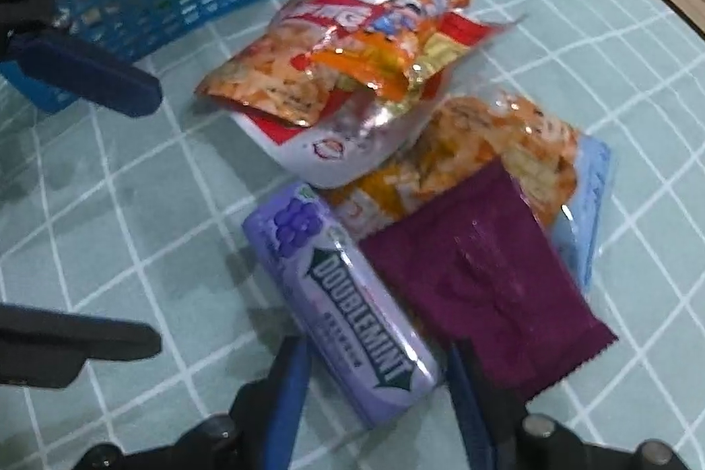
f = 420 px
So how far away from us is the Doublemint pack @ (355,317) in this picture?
11.1 centimetres
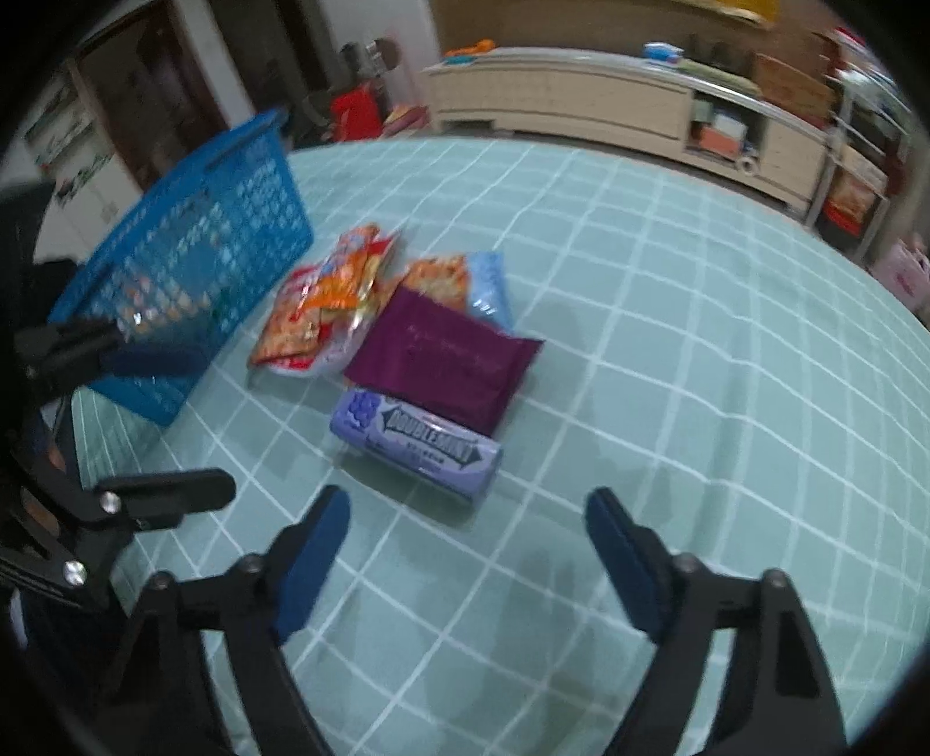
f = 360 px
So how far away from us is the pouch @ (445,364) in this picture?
15.1 centimetres
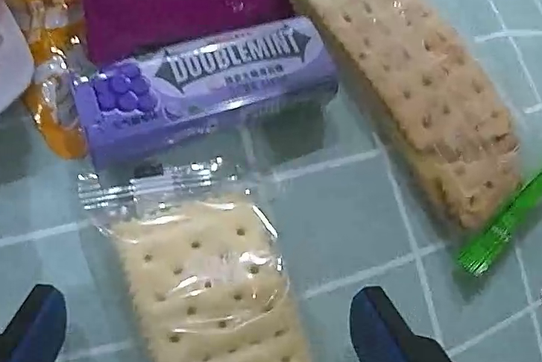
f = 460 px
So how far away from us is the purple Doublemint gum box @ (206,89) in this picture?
12.6 centimetres
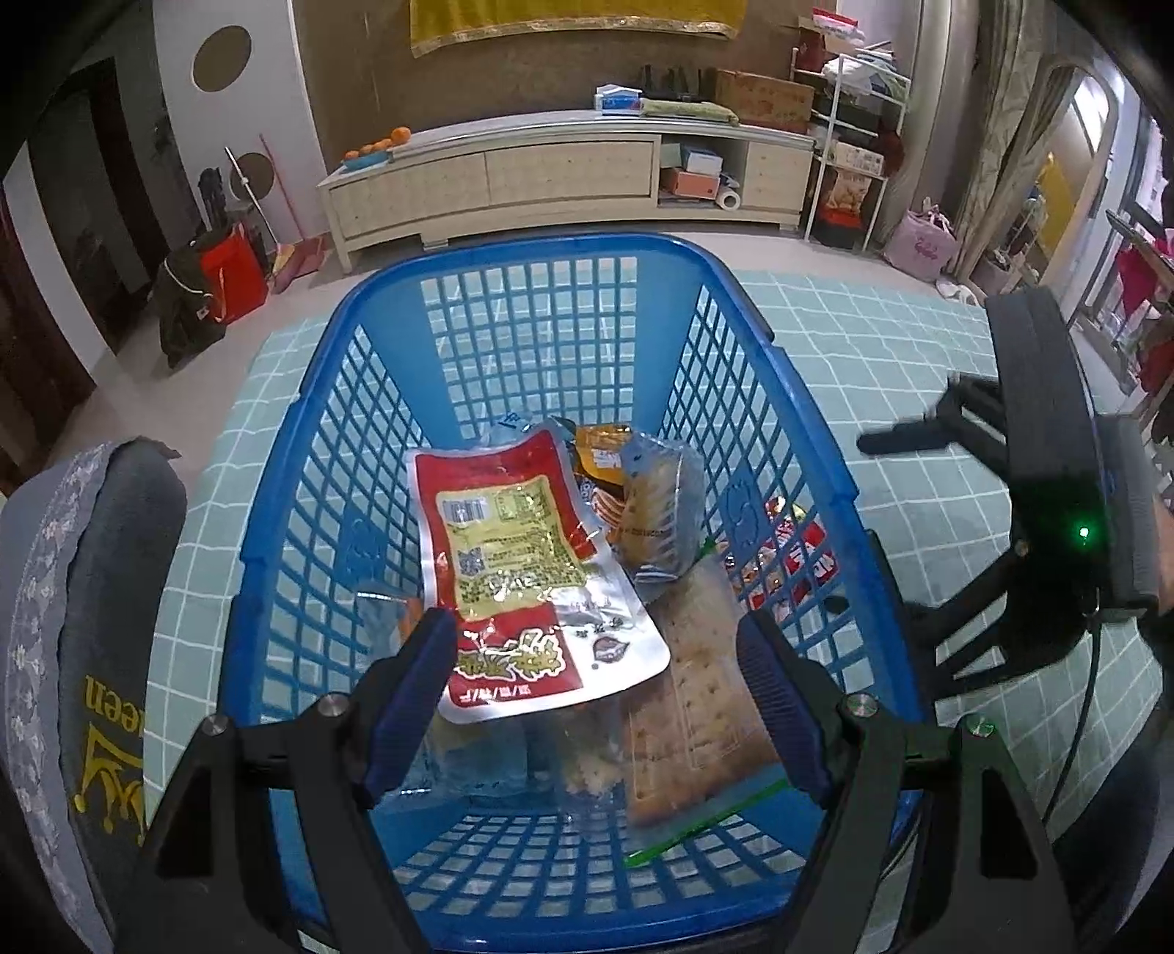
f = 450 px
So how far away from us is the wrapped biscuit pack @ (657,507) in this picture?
17.4 centimetres
